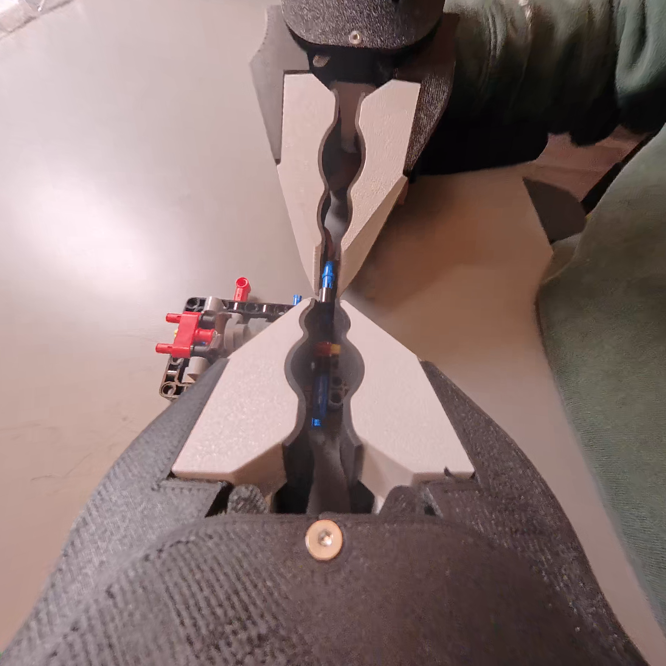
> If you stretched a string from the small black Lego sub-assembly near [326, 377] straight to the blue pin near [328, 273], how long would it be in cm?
5.0
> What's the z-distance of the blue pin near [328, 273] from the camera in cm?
14.6
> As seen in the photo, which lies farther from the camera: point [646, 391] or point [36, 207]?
point [36, 207]
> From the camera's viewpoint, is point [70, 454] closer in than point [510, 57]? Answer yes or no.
yes
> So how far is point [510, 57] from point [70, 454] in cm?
35.7
